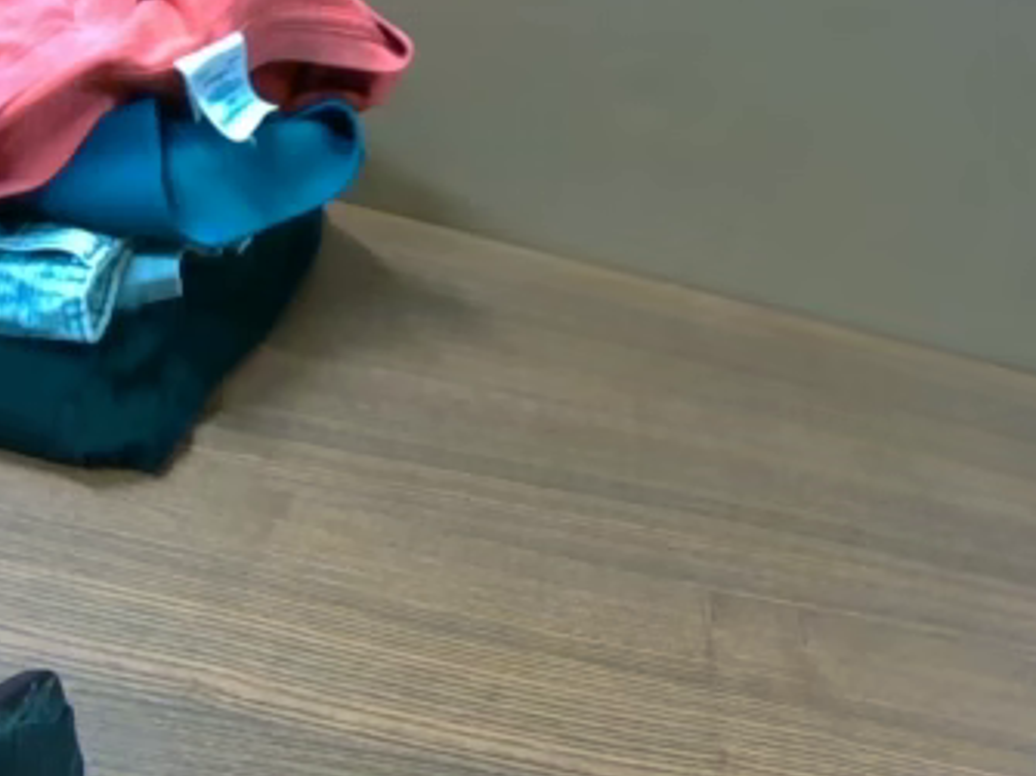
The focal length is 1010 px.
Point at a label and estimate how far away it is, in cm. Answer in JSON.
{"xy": [230, 103], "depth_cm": 39.6}
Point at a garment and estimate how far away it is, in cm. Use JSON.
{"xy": [85, 406], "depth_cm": 35.4}
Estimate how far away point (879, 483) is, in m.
0.489
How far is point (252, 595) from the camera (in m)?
0.330
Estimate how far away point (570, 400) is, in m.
0.483
